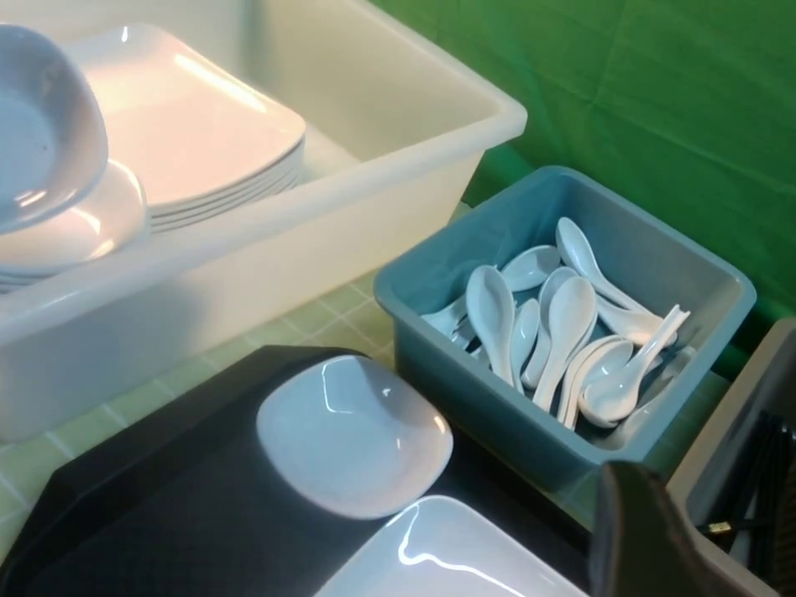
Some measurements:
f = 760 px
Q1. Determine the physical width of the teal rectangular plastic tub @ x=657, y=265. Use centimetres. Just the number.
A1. 21.5

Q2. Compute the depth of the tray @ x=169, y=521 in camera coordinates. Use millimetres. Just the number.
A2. 472

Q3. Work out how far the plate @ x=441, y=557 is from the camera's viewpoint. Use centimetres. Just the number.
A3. 48.4

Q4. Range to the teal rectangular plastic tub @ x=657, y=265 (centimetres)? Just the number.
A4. 66.8

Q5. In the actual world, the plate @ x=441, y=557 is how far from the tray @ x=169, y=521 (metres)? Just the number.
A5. 0.170

